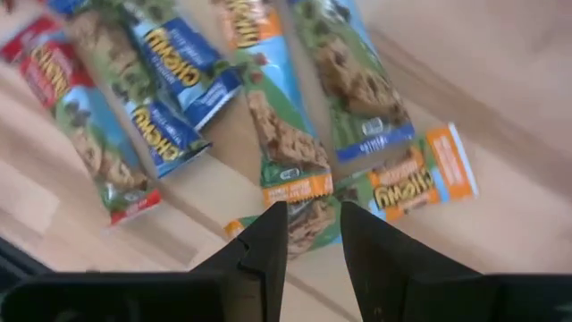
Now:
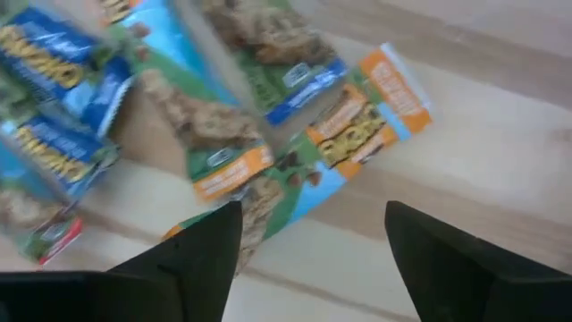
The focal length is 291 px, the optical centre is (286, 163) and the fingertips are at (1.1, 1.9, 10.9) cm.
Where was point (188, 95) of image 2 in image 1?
[281, 119]
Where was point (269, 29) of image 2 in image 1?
[364, 87]
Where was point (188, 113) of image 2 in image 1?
[278, 133]
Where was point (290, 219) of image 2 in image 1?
[332, 241]
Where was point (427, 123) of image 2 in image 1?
[467, 195]
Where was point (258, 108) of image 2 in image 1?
[332, 144]
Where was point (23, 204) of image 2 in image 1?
[120, 167]
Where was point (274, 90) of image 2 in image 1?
[351, 134]
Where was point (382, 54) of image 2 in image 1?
[447, 131]
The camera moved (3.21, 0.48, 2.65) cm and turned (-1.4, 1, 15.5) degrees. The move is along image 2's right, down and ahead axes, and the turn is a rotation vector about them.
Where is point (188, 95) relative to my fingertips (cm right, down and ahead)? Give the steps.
Same point in image 1: (281, 119)
Lens distortion: small
With the camera's turn undone = (281, 119) rotated by (1.4, -1, -15.5) degrees = (263, 115)
Parallax in x = 263 - 188 = 75 px
Pixels from centre = 263 - 286 = -23 px
Depth = (focal length * move right - pixels from centre * move ahead) / parallax = (291 * 3.21 - (-23) * 2.65) / 75 = (934.11 - (-60.95)) / 75 = 995.06 / 75 = 13.3 cm
Right of the camera = (x - centre x) * depth / focal length = (188 - 286) * 13.3 / 291 = -4.5 cm
Down from the camera = (y - centre y) * depth / focal length = (95 - 163) * 13.3 / 291 = -3.1 cm
From the fingertips = (right, down, depth) - fingertips = (-4.5, -3.1, 13.3) - (1.1, 1.9, 10.9) = (-5.6, -5.0, 2.4) cm
Between the fingers? no
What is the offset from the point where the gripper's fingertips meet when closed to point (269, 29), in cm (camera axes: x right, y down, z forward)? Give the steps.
Same point in image 1: (364, 87)
Lens distortion: small
With the camera's turn undone = (364, 87) rotated by (1.4, -1, -15.5) degrees = (335, 62)
Parallax in x = 335 - 269 = 66 px
Pixels from centre = 335 - 286 = 49 px
Depth = (focal length * move right - pixels from centre * move ahead) / parallax = (291 * 3.21 - 49 * 2.65) / 66 = (934.11 - 129.85) / 66 = 804.26 / 66 = 12.2 cm
Right of the camera = (x - centre x) * depth / focal length = (269 - 286) * 12.2 / 291 = -0.7 cm
Down from the camera = (y - centre y) * depth / focal length = (29 - 163) * 12.2 / 291 = -5.6 cm
From the fingertips = (right, down, depth) - fingertips = (-0.7, -5.6, 12.2) - (1.1, 1.9, 10.9) = (-1.8, -7.5, 1.3) cm
Between the fingers? no
